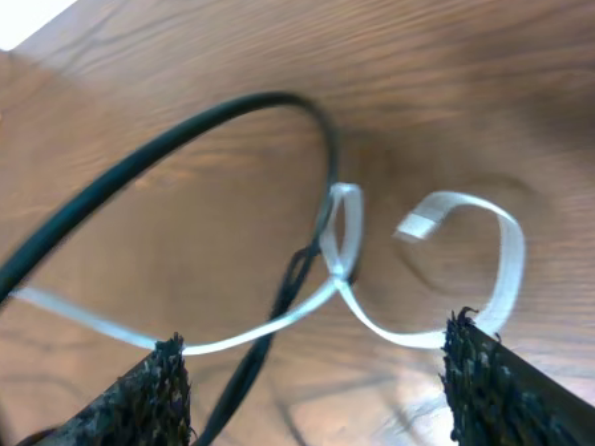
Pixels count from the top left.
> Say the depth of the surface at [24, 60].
78.8 centimeters
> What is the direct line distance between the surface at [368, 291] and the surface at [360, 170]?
9.3 centimeters
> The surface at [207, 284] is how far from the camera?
41.7 centimeters
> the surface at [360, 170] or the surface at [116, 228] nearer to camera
the surface at [360, 170]
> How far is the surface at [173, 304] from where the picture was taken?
44.4 centimeters
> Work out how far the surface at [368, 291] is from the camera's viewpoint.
31.7 centimeters
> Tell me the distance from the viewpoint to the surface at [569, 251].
24.6 centimeters
